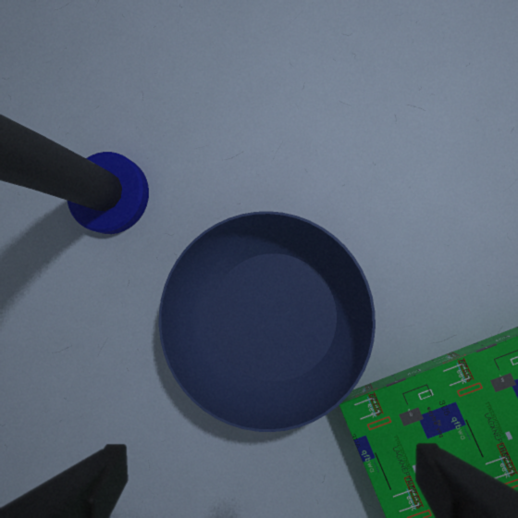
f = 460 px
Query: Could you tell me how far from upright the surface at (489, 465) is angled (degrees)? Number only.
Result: 90
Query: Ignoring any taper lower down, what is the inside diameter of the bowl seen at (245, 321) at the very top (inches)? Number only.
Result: 7.5
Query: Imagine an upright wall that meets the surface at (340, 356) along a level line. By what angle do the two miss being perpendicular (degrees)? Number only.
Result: 47
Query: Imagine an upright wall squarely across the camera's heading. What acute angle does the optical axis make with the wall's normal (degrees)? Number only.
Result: 80
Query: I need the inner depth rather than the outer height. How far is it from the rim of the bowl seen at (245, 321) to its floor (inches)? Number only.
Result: 2.5
